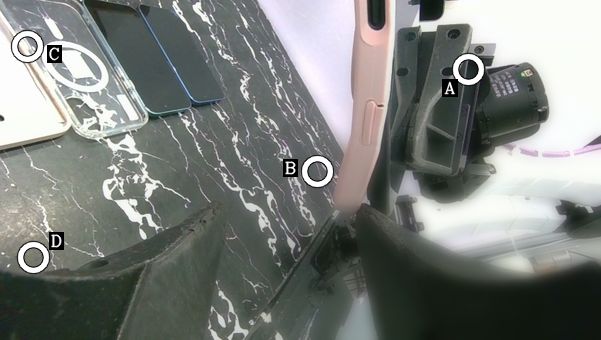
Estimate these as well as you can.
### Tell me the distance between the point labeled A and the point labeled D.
34 centimetres

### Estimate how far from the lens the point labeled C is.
27 centimetres

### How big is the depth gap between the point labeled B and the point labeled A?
39 centimetres

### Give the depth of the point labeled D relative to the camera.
22 centimetres

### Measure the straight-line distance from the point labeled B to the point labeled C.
46 centimetres

